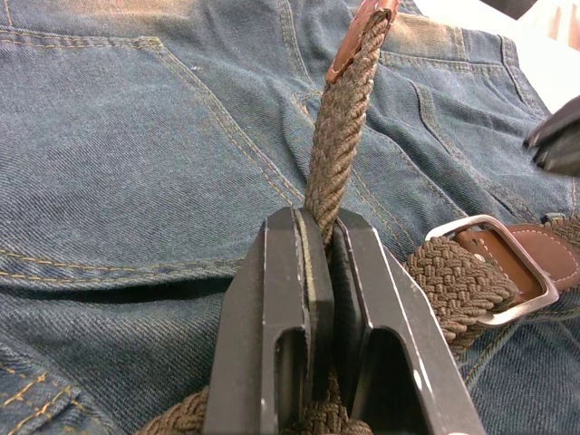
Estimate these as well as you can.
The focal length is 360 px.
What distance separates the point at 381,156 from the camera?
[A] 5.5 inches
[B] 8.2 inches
[B] 8.2 inches
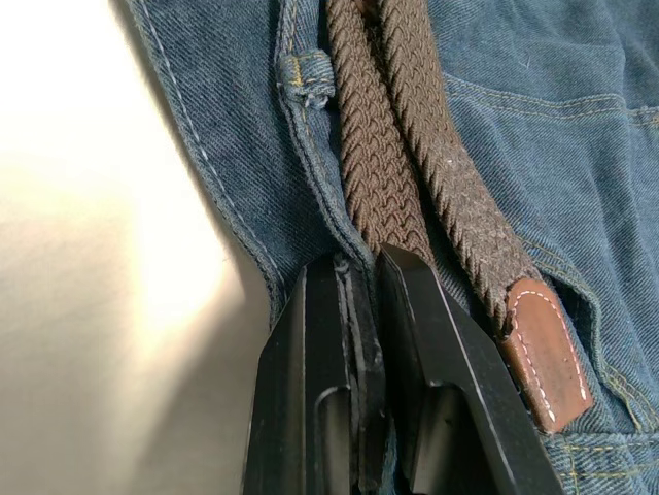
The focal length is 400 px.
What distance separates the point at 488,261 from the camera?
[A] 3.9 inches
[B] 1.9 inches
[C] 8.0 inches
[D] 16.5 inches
[A] 3.9 inches
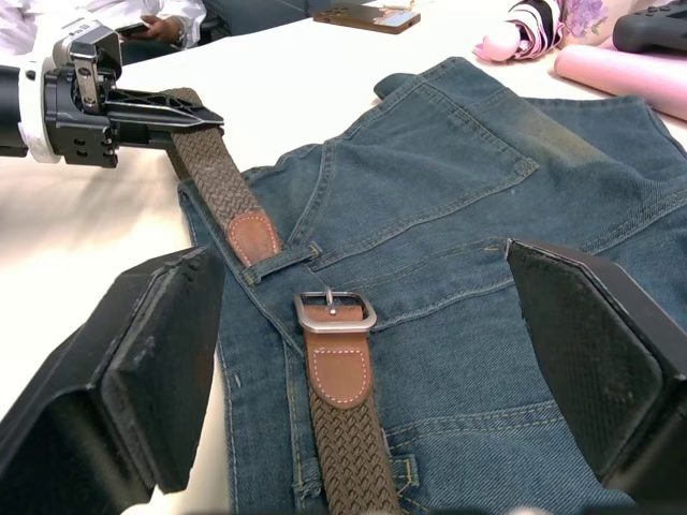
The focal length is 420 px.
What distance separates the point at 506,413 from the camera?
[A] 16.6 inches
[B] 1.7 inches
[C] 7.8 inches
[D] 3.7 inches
[C] 7.8 inches
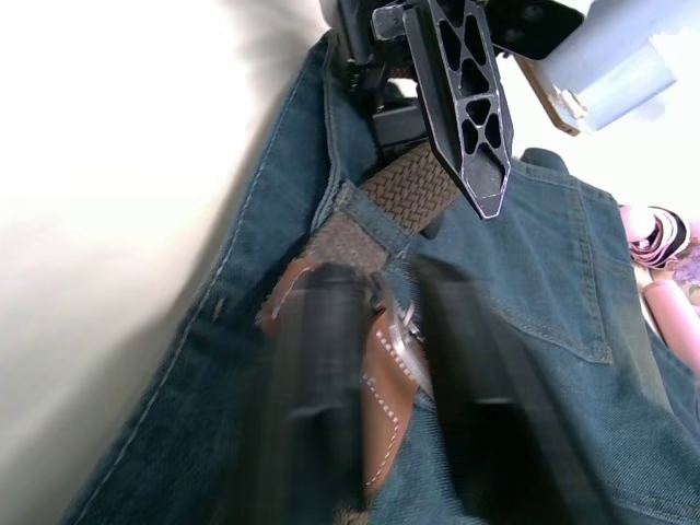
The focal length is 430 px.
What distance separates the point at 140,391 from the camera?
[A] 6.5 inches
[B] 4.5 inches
[B] 4.5 inches
